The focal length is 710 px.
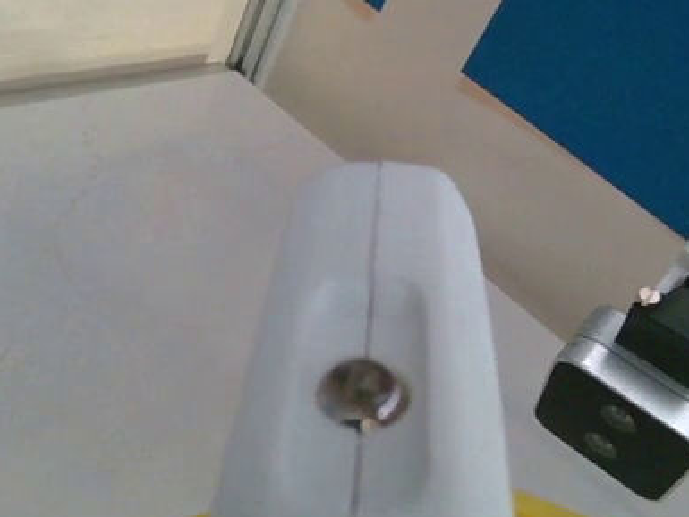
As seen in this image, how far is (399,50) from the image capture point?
73.7 cm

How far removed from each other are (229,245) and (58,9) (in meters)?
0.260

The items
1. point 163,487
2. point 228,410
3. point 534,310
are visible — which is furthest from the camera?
point 534,310

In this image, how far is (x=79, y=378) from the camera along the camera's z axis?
1.372 feet

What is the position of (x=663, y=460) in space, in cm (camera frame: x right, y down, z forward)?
(8.3, 5.2, 18.0)

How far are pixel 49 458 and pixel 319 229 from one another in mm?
347

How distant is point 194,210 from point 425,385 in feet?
1.734

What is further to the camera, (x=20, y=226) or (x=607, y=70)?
(x=607, y=70)

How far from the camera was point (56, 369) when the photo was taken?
0.416 m

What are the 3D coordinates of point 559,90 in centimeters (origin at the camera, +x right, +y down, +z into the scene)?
(20.2, -15.8, 65.6)

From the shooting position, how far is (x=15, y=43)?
595mm

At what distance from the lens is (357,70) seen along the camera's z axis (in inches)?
30.45

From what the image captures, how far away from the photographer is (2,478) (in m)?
0.358

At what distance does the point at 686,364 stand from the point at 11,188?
0.473m

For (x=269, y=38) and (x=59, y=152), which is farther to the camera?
(x=269, y=38)

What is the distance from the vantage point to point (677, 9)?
0.581 m

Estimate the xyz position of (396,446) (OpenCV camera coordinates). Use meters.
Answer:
(0.005, 0.016, 0.062)

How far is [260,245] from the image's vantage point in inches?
22.74

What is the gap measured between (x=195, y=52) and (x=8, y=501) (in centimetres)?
55.8

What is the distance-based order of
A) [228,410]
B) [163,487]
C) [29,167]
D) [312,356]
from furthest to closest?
[29,167] → [228,410] → [163,487] → [312,356]

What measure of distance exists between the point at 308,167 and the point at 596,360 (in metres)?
0.540

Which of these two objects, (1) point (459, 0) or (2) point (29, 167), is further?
(1) point (459, 0)

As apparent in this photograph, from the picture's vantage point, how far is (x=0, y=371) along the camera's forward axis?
0.401 metres
